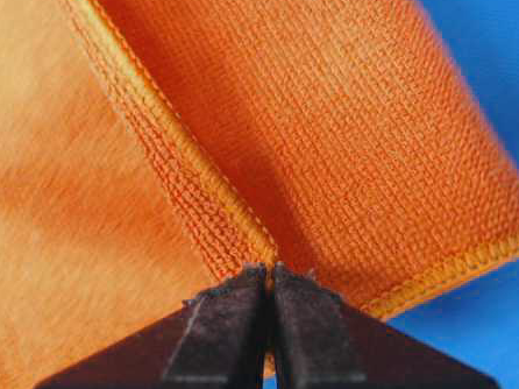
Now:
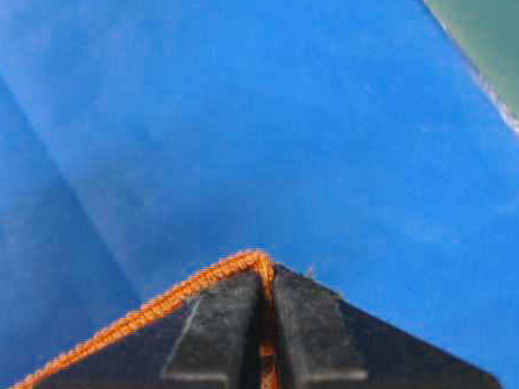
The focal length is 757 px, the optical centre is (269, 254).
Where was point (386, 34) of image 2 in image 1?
out of view
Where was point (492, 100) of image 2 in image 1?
out of view
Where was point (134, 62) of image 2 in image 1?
out of view
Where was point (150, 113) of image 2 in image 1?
out of view
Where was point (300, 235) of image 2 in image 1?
out of view
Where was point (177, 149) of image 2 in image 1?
out of view
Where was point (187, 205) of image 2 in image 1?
out of view
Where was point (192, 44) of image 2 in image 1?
out of view
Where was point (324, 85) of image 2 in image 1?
out of view
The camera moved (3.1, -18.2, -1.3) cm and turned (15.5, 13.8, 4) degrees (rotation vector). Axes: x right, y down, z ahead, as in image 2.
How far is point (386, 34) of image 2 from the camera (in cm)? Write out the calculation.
Match in image 1: out of view, so can't triangulate
Depth ≈ 31.8 cm
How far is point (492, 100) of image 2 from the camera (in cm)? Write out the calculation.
Match in image 1: out of view, so can't triangulate
Depth ≈ 31.3 cm
